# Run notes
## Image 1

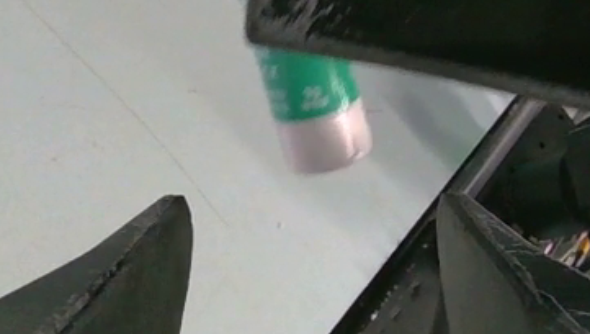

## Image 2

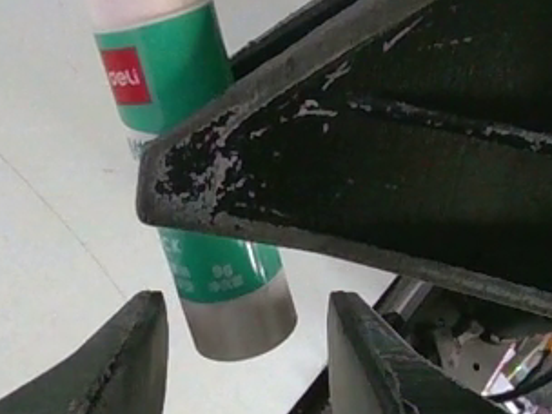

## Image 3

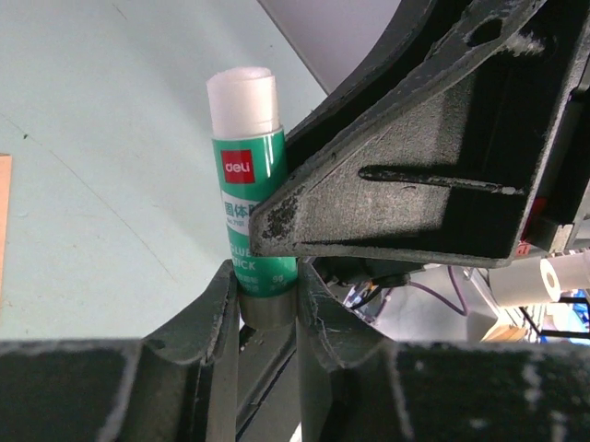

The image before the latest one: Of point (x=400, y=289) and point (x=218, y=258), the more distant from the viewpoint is point (x=400, y=289).
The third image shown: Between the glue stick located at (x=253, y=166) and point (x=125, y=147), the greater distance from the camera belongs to point (x=125, y=147).
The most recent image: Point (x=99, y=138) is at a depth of 42.4 centimeters.
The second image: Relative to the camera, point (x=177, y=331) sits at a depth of 43.1 centimeters.
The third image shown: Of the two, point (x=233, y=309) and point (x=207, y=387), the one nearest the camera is point (x=207, y=387).
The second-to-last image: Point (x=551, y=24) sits 10.9 centimeters from the camera.
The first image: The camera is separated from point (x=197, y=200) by 43.6 centimeters.
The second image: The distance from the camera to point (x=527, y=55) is 11.1 centimeters.
